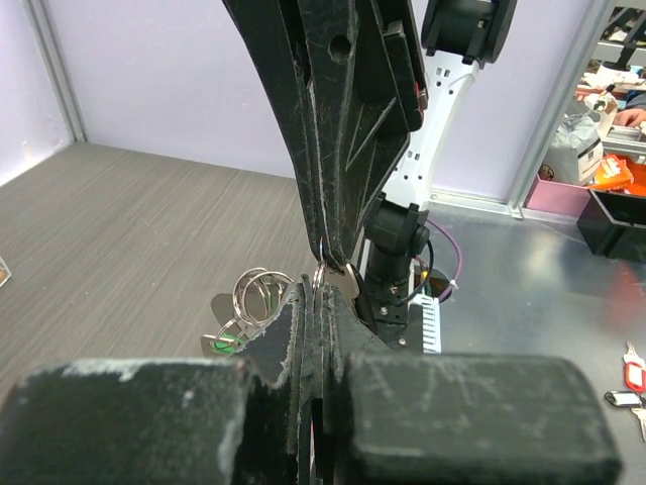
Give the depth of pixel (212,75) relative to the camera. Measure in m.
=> I'd estimate 0.793 m.
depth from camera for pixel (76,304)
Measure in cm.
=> I'd say 54.7 cm.
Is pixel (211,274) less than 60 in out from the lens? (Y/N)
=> Y.
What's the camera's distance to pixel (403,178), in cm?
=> Pixel (403,178) sits about 51.3 cm away.
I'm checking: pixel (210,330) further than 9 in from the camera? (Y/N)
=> Y.
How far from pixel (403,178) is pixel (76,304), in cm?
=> Estimated: 48.0 cm.
